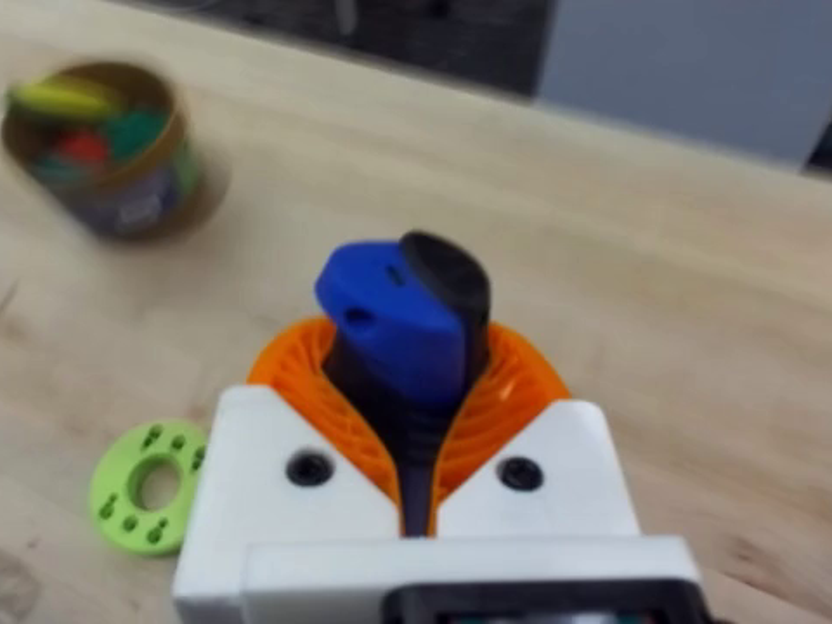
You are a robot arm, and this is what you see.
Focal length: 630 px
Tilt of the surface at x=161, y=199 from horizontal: 84°
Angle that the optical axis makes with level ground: 62°
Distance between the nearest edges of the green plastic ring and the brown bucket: 17.1 centimetres
